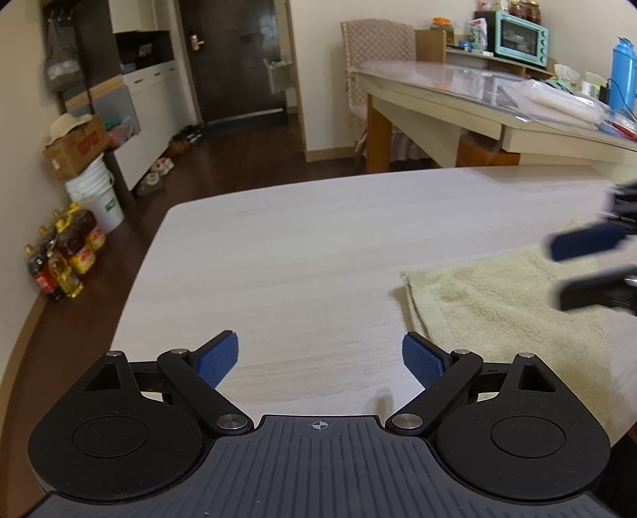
Estimate how far from the lens the spot at pixel (109, 179) is. Reply in plain English. -> In camera coordinates, the spot at pixel (109, 179) has a depth of 1.46 metres.
I'd like the distance from the camera to the white bucket near (96, 195). Reply in plain English. -> The scene depth at the white bucket near (96, 195) is 1.35 metres.
Am I right that the cardboard box near (76, 148) is closer to the camera than the pale yellow towel near (510, 303), or not? Answer yes or no. -> No.
Of the light wooden table near (303, 247) and the spot at pixel (249, 146), which lies nearer to the camera? Reply in plain English. -> The nearer to the camera, of the light wooden table near (303, 247) and the spot at pixel (249, 146), is the light wooden table near (303, 247).
What distance separates the spot at pixel (332, 387) from the camera? Reply in plain English. -> The spot at pixel (332, 387) lies at roughly 0.17 metres from the camera.
Seen from the camera, which is farther off, the spot at pixel (198, 169) or the spot at pixel (213, 193)? Reply in plain English. -> Of the spot at pixel (198, 169) and the spot at pixel (213, 193), the camera is farther from the spot at pixel (198, 169).
Find the real distance, not the image one, between the light wooden table near (303, 247) and the pale yellow towel near (510, 303). Reply in plain English. -> Between the light wooden table near (303, 247) and the pale yellow towel near (510, 303), the distance is 0.19 metres.
